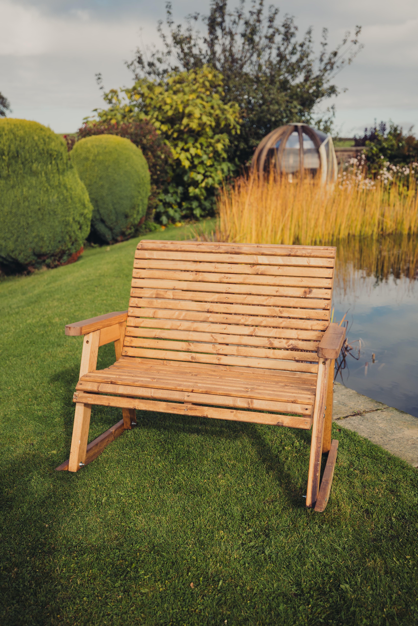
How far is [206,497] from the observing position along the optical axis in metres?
2.36

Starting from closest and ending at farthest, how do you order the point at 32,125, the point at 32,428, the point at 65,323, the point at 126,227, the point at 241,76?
the point at 32,428 < the point at 65,323 < the point at 32,125 < the point at 126,227 < the point at 241,76

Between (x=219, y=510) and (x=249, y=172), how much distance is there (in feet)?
31.3

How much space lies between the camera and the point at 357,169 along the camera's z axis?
11.1 meters

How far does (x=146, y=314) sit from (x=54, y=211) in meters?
5.33

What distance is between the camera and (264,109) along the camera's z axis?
1380cm

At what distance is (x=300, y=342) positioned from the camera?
270 centimetres

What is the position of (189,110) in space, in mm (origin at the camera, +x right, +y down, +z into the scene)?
(-415, -4423, 10344)

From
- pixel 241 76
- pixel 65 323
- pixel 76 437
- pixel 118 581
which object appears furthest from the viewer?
pixel 241 76

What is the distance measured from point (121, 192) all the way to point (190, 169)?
8.63ft

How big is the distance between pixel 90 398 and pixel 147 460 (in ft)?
1.73

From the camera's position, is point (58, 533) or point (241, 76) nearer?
point (58, 533)

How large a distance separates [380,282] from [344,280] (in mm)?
464

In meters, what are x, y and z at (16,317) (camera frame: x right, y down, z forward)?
(-2.23, 0.05, 5.50)

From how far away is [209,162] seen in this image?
11.0 meters

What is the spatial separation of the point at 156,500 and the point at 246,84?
14070 mm

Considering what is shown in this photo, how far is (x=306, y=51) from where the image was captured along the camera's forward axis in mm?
15344

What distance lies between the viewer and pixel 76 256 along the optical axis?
336 inches

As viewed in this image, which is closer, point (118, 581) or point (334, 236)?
point (118, 581)

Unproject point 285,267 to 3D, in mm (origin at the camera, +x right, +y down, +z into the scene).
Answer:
(457, -271, 2846)

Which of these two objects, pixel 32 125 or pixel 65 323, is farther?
pixel 32 125

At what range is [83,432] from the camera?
2559 millimetres

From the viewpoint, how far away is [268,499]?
2.32 meters
